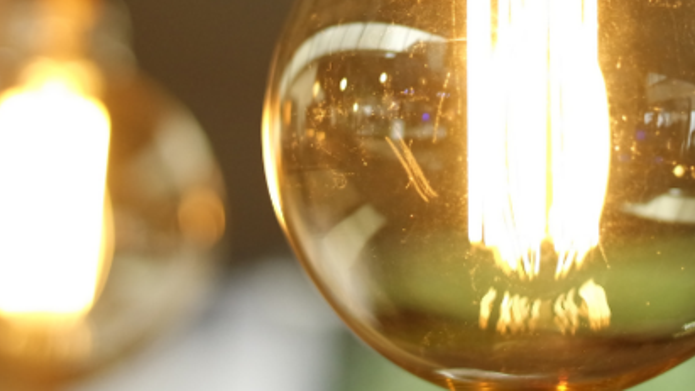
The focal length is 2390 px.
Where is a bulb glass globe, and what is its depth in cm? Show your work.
Pixel: (51, 198)
Opposite edges: (0, 374), (112, 2)
Span in pixels = √((112 − 0)² + (374 − 2)²) = 388 px
True span ≈ 14.4 cm
Distance = focal length × true span / span in pixels = 2390 × 14.4 / 388 = 88.7 cm
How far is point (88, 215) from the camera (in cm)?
88.1
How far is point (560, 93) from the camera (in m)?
0.48
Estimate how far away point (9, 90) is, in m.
0.89
